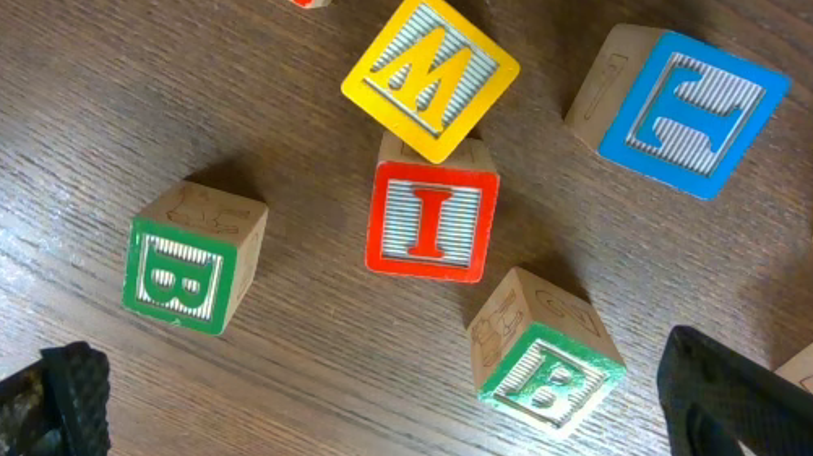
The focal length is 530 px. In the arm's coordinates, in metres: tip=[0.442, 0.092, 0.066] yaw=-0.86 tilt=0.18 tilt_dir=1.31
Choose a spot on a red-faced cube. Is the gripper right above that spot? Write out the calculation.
Red-faced cube: at (434, 206)
Where the gripper would land: (380, 264)
Gap right in the picture ≈ 0.013 m
Gap up in the picture ≈ 0.017 m
Picture right, in the arm's axes = (cos(yaw), sin(yaw)) = (cos(-0.86), sin(-0.86)) = (0.652, -0.758)
Picture up, in the arm's axes = (-sin(yaw), cos(yaw)) = (0.758, 0.652)
Move = gap right × picture right + gap up × picture up = 0.013 × (0.652, -0.758) + 0.017 × (0.758, 0.652) = (0.021, 0.001) m
Goal = tip + move = (0.442, 0.092) + (0.021, 0.001) = (0.463, 0.093) m
Distance to move = √(0.021² + 0.001²) = 0.021 m
Lined up (within 0.02 m)? 0.021 ≥ 0.02, so no
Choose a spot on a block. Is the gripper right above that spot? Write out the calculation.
Block: at (675, 106)
Where the gripper would land: (380, 264)
Gap right in the picture ≈ 0.064 m
Gap up in the picture ≈ 0.042 m
Picture right, in the arm's axes = (cos(yaw), sin(yaw)) = (cos(-0.86), sin(-0.86)) = (0.652, -0.758)
Picture up, in the arm's axes = (-sin(yaw), cos(yaw)) = (0.758, 0.652)
Move = gap right × picture right + gap up × picture up = 0.064 × (0.652, -0.758) + 0.042 × (0.758, 0.652) = (0.074, -0.021) m
Goal = tip + move = (0.442, 0.092) + (0.074, -0.021) = (0.516, 0.071) m
Distance to move = √(0.074² + (-0.021)²) = 0.077 m
Lined up (within 0.02 m)? 0.077 ≥ 0.02, so no
